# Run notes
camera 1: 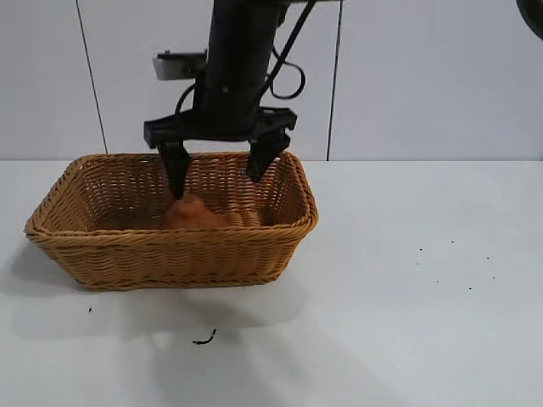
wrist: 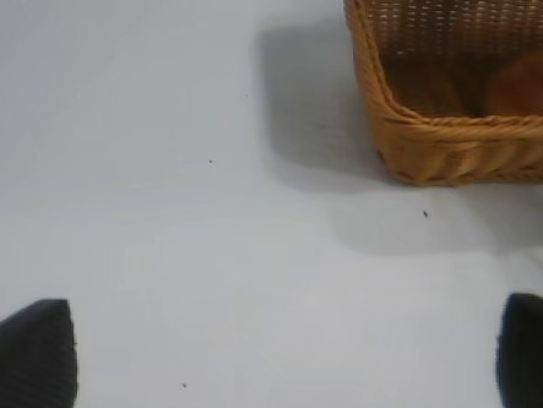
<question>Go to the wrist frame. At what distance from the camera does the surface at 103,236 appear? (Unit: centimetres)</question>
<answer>43.9 cm</answer>
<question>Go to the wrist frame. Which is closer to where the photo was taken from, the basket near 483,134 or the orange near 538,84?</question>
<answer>The basket</answer>
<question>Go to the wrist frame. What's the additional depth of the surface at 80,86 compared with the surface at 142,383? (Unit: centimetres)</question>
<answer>16.2 cm</answer>
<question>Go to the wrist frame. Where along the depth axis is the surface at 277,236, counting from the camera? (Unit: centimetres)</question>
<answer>44.5 cm</answer>
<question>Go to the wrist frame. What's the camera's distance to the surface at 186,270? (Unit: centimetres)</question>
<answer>42.3 cm</answer>
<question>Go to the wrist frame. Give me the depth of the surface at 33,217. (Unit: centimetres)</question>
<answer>44.7 cm</answer>
